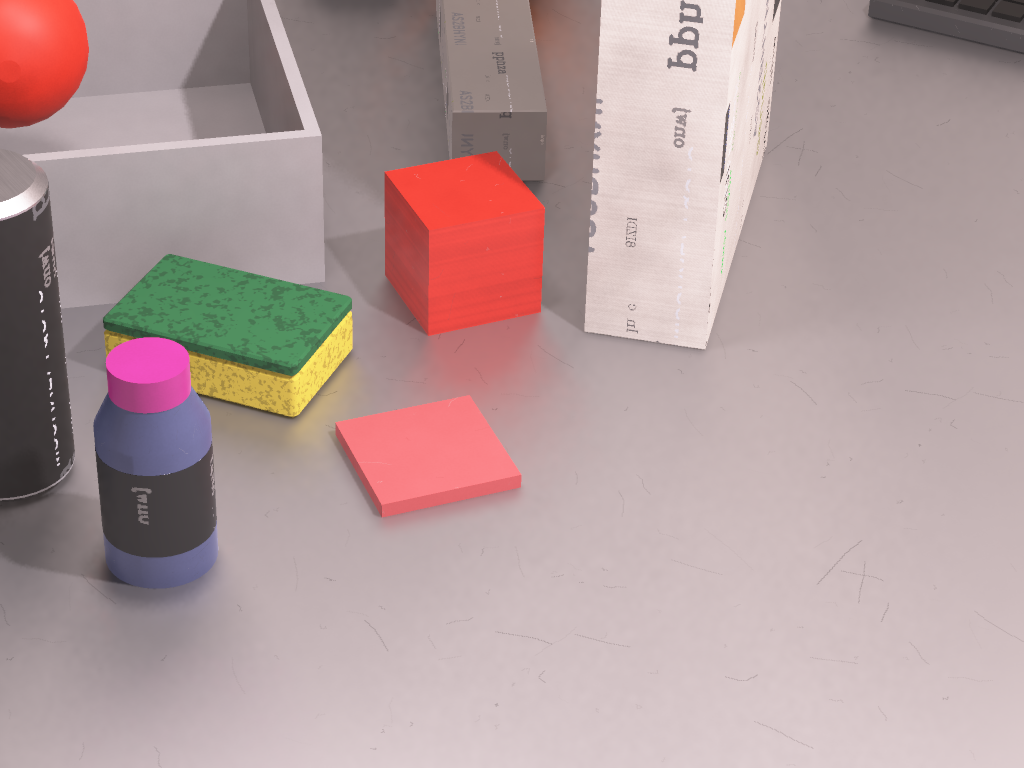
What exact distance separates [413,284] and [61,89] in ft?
0.596

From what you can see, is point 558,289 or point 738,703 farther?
point 558,289

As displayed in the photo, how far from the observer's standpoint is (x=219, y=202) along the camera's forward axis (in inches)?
40.46

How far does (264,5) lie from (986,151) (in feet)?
1.207

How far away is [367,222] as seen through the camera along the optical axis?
1.107 m

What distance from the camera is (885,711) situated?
0.837 metres

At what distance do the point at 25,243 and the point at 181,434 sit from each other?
92 mm

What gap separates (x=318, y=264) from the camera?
1057 mm

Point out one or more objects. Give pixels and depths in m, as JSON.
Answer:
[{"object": "box", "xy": [493, 83], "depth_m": 1.143}, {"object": "cube", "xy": [463, 242], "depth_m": 1.009}]

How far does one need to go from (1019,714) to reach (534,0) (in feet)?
1.980

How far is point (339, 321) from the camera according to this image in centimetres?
99.3

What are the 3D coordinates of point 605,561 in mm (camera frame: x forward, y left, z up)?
(902, -36, -68)

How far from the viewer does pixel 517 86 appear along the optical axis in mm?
1141

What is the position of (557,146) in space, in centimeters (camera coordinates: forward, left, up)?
(117.3, -2.3, 11.9)

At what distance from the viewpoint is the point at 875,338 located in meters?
1.037

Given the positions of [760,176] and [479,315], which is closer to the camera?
[479,315]

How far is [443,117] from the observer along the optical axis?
1.195 metres

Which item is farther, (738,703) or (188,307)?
(188,307)
